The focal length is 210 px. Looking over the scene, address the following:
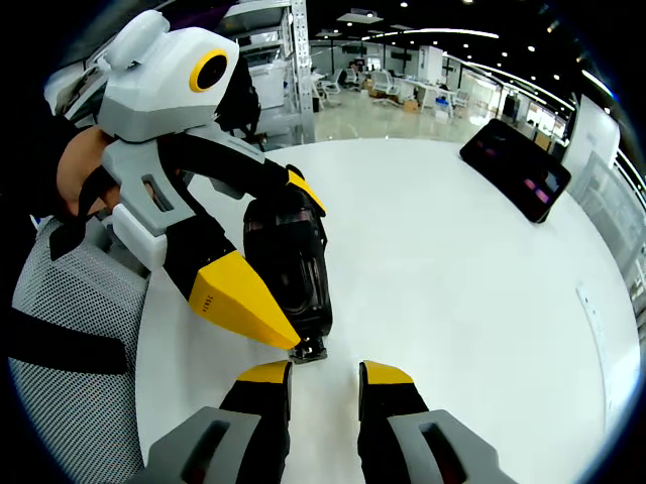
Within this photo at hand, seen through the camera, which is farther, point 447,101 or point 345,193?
point 447,101

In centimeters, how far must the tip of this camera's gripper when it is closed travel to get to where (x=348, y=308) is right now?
5.0

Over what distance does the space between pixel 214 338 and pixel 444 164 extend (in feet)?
1.34

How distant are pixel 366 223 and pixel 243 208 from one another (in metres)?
0.16

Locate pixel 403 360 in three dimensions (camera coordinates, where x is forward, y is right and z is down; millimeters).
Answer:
(138, 57, 75)

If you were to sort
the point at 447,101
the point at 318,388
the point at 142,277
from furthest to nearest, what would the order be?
the point at 447,101 > the point at 142,277 > the point at 318,388

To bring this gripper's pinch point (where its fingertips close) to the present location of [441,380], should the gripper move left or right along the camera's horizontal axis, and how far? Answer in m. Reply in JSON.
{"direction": "right", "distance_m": 0.082}

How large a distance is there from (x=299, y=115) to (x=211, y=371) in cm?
101.9

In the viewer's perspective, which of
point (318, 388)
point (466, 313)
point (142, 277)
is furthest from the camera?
point (142, 277)

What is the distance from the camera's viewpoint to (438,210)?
9.10 inches

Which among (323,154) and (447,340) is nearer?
(447,340)

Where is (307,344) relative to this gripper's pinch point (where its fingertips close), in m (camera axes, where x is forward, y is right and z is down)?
(0.010, -0.016, -0.004)

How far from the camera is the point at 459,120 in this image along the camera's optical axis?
277.3 cm

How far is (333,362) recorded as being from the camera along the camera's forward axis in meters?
0.14

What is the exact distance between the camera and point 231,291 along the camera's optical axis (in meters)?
0.07

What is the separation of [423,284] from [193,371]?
0.691ft

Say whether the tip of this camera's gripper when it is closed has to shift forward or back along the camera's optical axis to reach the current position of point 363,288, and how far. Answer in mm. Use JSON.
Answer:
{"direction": "forward", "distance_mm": 51}

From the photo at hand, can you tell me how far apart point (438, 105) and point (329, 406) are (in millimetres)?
4401

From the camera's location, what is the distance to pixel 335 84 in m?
3.49

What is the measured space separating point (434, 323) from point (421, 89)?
13.986ft

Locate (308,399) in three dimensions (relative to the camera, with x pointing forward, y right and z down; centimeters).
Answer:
(12.4, -1.2, 9.8)

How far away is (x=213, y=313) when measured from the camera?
0.07m

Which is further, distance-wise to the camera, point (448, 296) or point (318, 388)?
point (448, 296)

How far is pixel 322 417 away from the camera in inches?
4.56

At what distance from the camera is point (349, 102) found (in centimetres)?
308.9

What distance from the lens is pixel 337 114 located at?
2.66 metres

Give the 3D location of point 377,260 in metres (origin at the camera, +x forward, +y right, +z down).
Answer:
(0.192, 0.047, 0.002)
